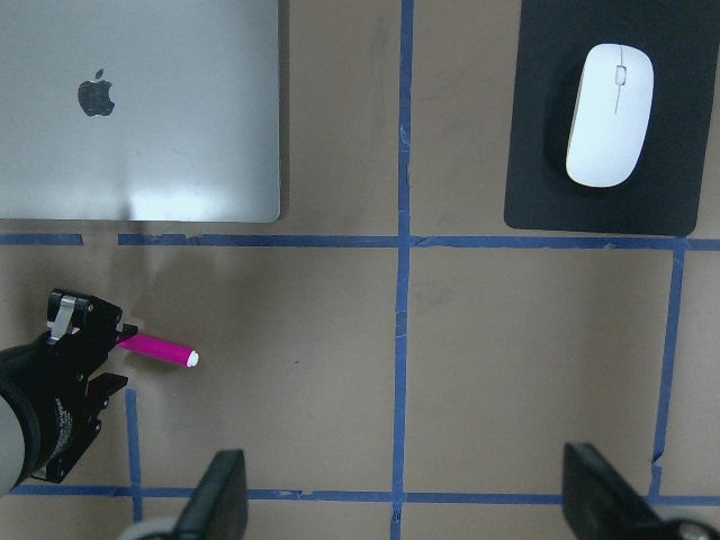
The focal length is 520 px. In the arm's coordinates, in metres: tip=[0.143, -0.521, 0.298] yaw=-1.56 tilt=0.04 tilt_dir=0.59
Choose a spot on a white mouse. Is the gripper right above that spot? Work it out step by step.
White mouse: at (613, 101)
Going straight down, the gripper lands at: (384, 308)
Offset right in the image ≈ 0.182 m
Offset up in the image ≈ 0.165 m
Image right, in the arm's axes = (cos(yaw), sin(yaw)) = (cos(-1.56), sin(-1.56)) = (0.011, -1.000)
Image up, in the arm's axes = (-sin(yaw), cos(yaw)) = (1.000, 0.011)
Move = offset right × image right + offset up × image up = 0.182 × (0.011, -1.000) + 0.165 × (1.000, 0.011) = (0.167, -0.180) m
New position = tip + move = (0.143, -0.521) + (0.167, -0.180) = (0.310, -0.701) m
Length of the move = √(0.167² + (-0.180)²) = 0.246 m
Lined up (within 0.02 m)? 0.246 ≥ 0.02, so no
